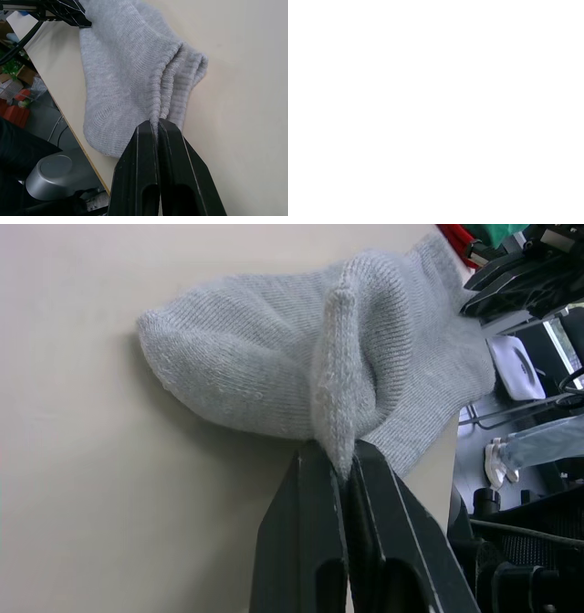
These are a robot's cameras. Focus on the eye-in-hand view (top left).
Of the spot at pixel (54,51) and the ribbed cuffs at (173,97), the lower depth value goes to the ribbed cuffs at (173,97).
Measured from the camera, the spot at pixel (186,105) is 4.7 inches away.
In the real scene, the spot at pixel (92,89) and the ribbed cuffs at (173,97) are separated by 3.0 inches, point to point.
